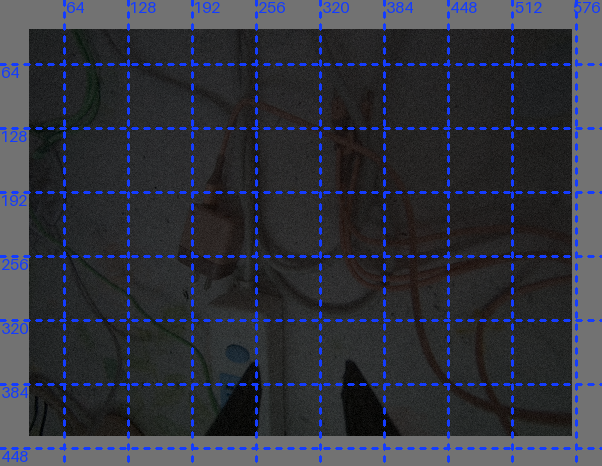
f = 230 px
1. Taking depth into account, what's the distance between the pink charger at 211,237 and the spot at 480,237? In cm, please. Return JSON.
{"answer_cm": 17.7}
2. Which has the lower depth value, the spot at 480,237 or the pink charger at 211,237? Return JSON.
{"answer": "spot at 480,237"}
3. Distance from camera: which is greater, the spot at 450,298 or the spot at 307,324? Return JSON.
{"answer": "spot at 307,324"}
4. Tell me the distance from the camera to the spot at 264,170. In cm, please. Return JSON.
{"answer_cm": 18.0}
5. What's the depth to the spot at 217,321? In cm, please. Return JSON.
{"answer_cm": 16.8}
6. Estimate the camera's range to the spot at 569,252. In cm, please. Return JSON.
{"answer_cm": 12.6}
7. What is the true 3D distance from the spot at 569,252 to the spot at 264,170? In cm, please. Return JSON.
{"answer_cm": 19.4}
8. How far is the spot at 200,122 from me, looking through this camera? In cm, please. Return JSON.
{"answer_cm": 19.4}
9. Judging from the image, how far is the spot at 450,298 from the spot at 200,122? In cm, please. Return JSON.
{"answer_cm": 22.5}
